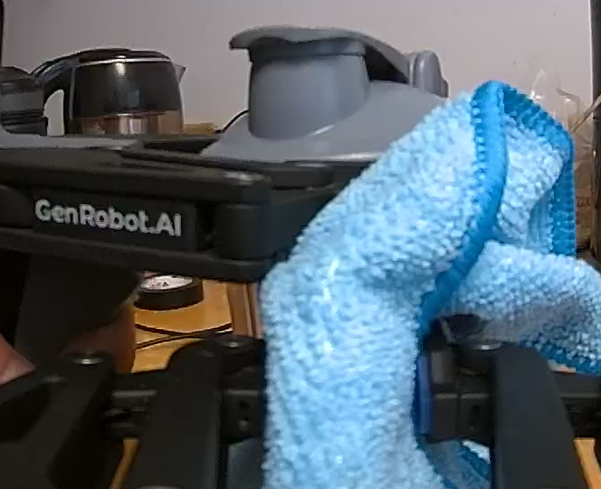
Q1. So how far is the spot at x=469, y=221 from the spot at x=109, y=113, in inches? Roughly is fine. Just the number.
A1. 30

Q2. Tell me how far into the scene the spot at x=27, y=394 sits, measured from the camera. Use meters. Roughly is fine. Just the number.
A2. 0.08

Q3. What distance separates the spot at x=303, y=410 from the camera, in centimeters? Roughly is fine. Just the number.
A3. 9

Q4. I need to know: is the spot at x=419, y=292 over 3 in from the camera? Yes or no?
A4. Yes.

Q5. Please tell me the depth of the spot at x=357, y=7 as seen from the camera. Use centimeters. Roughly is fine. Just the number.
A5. 116

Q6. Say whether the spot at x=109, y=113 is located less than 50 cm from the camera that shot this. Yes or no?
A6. No.

